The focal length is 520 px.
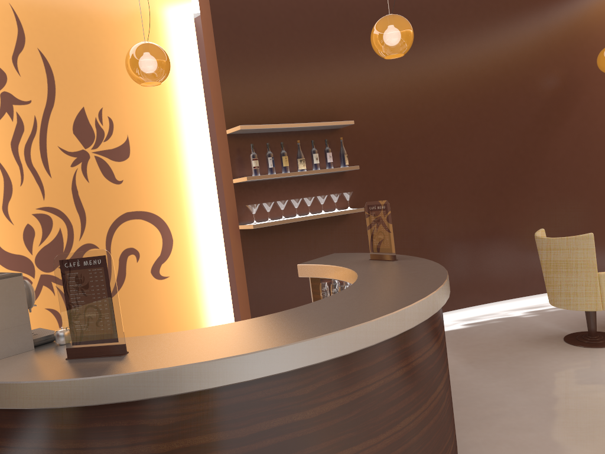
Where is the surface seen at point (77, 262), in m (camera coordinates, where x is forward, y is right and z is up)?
(2.03, -0.87, -0.14)

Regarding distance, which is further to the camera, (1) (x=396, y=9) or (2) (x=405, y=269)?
(1) (x=396, y=9)

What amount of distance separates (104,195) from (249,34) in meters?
1.99

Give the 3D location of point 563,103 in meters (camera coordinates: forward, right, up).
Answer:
(6.13, 3.06, 1.44)

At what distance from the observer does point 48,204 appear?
4370 millimetres

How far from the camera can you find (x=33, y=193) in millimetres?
4291

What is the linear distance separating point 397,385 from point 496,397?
75.1 inches

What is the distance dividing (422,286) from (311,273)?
140 cm

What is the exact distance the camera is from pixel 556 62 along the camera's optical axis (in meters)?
6.09

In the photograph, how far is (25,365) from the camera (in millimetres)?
2044

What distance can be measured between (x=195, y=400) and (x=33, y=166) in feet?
10.6

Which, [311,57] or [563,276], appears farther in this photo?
[311,57]

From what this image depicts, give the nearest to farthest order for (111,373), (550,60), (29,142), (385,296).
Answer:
(111,373)
(385,296)
(29,142)
(550,60)

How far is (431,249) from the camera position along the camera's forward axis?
584 cm

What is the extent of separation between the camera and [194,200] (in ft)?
17.5

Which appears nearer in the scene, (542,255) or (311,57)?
(542,255)

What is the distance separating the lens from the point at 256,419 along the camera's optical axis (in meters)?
1.91

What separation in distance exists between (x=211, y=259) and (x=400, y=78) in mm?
2802

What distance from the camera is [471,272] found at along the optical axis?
599 cm

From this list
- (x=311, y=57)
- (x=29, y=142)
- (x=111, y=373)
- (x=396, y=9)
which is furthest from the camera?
(x=396, y=9)

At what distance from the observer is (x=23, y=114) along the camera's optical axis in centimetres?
426

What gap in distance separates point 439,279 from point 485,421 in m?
1.32

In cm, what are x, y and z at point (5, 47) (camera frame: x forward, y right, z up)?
(419, -238, 143)
